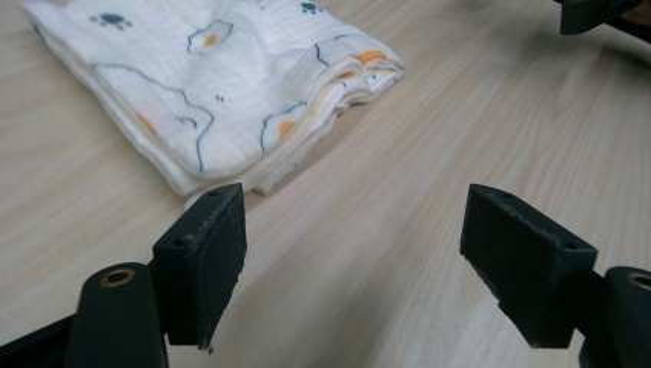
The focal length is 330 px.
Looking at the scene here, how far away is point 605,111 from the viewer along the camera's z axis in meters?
0.24

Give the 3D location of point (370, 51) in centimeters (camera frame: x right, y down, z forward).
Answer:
(2.5, -7.4, 18.5)

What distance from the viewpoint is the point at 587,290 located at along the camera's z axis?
65mm

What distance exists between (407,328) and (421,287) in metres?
0.02

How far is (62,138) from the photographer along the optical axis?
0.14 meters

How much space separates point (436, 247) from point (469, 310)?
2.7 cm

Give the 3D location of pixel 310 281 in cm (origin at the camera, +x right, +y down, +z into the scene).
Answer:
(-0.5, 3.6, 12.3)

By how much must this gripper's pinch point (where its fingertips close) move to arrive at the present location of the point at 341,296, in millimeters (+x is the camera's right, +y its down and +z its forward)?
(-4, 34, 9)

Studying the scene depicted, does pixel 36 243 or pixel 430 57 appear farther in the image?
pixel 430 57

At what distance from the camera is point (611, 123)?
9.03 inches

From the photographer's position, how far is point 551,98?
234 mm

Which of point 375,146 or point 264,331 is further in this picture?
point 375,146

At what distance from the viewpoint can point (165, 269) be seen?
6.5 centimetres

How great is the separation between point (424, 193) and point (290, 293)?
7.9 cm

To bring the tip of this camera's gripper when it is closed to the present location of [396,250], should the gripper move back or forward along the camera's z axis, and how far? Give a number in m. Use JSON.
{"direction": "forward", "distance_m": 0.024}

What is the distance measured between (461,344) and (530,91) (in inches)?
7.68

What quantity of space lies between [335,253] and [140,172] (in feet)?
0.29

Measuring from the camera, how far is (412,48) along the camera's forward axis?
240 mm

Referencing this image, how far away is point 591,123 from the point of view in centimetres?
22.4

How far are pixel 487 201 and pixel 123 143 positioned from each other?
0.474ft

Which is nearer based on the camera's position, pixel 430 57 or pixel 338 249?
pixel 338 249

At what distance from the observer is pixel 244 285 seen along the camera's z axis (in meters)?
0.12

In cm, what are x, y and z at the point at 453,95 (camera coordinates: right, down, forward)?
(8.2, -5.7, 21.3)

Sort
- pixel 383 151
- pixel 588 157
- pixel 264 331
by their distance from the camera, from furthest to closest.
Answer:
1. pixel 588 157
2. pixel 383 151
3. pixel 264 331

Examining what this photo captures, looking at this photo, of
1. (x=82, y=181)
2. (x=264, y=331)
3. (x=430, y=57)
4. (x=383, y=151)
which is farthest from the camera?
(x=430, y=57)

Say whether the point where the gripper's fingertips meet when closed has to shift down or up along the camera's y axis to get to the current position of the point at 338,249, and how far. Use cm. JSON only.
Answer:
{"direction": "down", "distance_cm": 1.9}

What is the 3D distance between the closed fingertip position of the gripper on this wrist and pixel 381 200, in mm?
42
